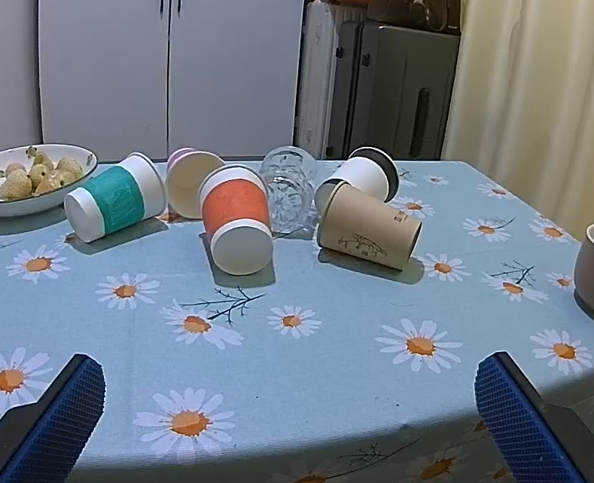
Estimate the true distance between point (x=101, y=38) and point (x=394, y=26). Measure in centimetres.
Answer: 103.2
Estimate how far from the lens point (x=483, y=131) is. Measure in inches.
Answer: 53.5
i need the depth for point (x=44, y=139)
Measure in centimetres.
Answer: 157.7
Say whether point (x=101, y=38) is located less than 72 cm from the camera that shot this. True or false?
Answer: False
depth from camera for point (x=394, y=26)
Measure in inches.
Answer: 50.0
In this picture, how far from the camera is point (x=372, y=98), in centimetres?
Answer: 133.6
